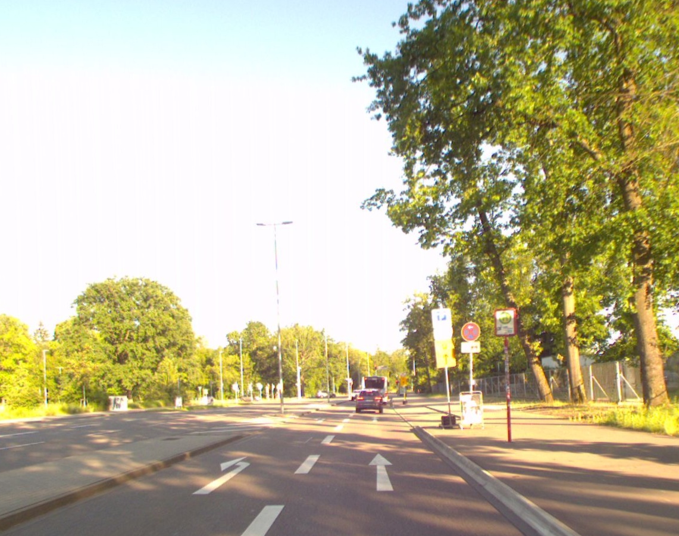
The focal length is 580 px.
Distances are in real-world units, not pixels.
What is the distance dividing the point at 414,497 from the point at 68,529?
13.7 feet

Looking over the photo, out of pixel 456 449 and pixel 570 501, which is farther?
pixel 456 449

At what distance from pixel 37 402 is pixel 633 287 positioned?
42.4 metres

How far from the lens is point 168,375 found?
7779 cm

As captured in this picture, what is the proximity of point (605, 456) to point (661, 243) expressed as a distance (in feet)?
33.7

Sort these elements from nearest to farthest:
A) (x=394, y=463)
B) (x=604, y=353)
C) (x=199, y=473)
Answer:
(x=199, y=473) → (x=394, y=463) → (x=604, y=353)

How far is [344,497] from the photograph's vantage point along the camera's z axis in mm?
7407

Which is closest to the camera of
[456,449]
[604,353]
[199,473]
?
[199,473]

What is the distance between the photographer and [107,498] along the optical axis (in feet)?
25.1

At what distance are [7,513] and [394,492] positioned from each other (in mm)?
4838

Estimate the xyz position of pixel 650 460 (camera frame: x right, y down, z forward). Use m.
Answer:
(4.91, 2.97, 8.58)

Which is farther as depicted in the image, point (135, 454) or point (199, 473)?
point (135, 454)

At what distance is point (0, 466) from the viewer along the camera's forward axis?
11411 mm

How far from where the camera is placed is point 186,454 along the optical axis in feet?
42.2

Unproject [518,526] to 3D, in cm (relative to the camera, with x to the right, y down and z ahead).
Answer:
(194, 272, 576)

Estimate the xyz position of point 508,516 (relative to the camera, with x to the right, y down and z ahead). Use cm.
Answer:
(193, 276, 610)

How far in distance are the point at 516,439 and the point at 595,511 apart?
758cm

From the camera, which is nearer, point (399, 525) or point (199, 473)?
point (399, 525)

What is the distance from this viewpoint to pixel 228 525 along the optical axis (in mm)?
5958

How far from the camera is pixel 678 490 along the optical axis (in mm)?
6198

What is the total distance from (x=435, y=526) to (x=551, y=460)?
13.6 feet

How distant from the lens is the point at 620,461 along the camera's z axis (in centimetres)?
862

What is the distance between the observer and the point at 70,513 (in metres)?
6.80
